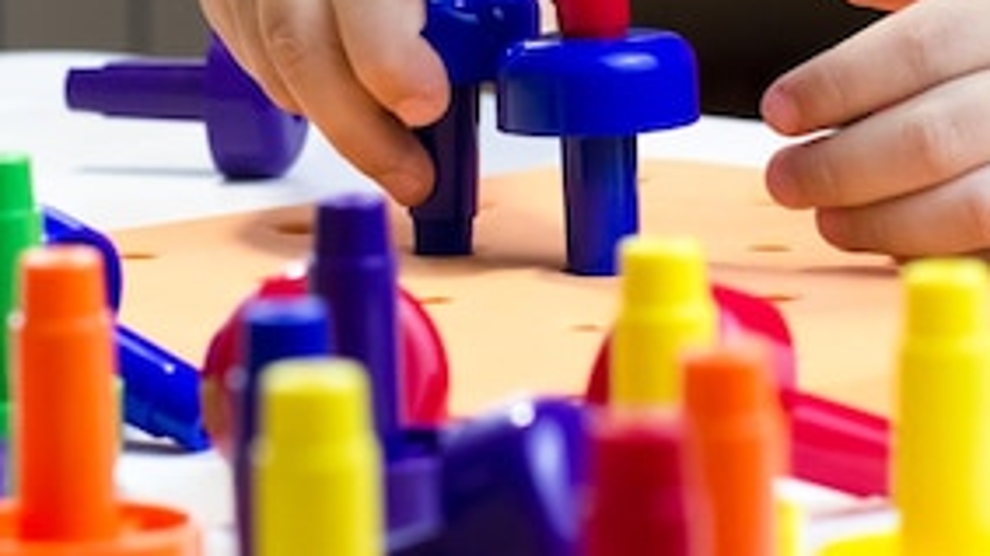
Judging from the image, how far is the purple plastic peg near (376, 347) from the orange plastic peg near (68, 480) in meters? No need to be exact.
That's roughly 0.05 meters.

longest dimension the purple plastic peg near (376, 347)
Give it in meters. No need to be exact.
0.05 meters end to end.

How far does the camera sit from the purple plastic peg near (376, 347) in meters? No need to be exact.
Depth: 0.76 meters.

